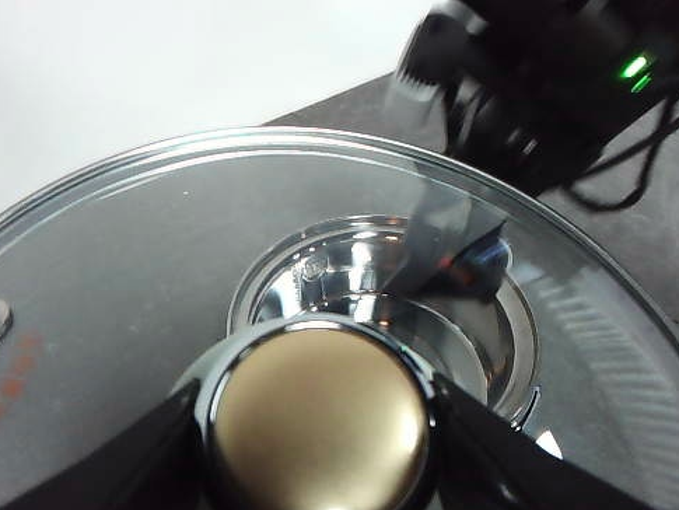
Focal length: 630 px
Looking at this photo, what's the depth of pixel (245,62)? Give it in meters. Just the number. 0.831
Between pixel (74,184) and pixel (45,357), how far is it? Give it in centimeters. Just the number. 6.3
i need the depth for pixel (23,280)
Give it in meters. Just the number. 0.205
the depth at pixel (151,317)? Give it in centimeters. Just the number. 20.9
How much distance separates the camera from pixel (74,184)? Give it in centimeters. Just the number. 22.1
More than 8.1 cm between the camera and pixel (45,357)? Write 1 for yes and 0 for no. 1
